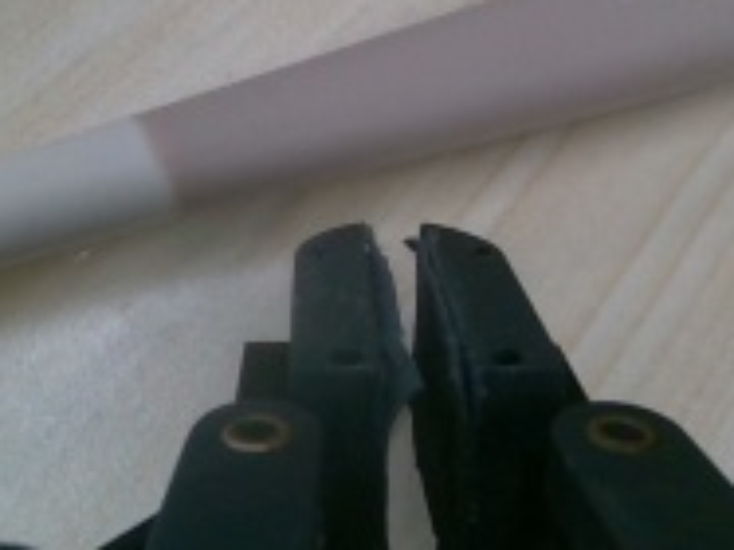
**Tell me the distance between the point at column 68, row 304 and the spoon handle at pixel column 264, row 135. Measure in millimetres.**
around 36 mm

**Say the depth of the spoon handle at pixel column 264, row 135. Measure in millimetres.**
around 115 mm

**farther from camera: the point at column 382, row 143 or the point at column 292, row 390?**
the point at column 382, row 143

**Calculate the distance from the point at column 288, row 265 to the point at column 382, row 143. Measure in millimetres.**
around 22 mm

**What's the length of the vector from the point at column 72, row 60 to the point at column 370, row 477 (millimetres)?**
around 87 mm

